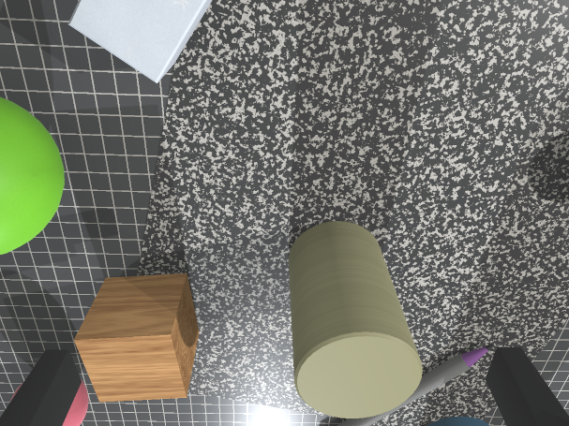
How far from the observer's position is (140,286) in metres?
0.234

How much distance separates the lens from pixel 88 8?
143mm

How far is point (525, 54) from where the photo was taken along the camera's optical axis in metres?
0.186

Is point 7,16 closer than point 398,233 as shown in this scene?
Yes

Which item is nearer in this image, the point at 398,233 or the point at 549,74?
the point at 549,74

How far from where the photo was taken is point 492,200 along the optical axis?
0.223 meters

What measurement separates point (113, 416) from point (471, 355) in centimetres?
24.0

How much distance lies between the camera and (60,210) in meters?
0.220

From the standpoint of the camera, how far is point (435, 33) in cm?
18.1

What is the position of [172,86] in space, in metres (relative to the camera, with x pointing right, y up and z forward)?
(-0.048, 0.055, 0.190)

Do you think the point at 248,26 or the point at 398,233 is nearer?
the point at 248,26

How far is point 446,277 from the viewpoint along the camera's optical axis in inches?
9.74

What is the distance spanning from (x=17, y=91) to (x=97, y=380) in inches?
5.52

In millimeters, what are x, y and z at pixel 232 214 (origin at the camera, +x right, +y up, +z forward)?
(-26, -1, 223)

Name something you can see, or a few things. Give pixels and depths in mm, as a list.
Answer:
- cylinder (348, 325): 164 mm
- cube (140, 338): 204 mm
- pen (425, 386): 281 mm

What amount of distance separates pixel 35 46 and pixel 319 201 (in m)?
0.141

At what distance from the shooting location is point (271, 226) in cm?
22.7

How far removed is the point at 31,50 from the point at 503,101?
0.667 ft
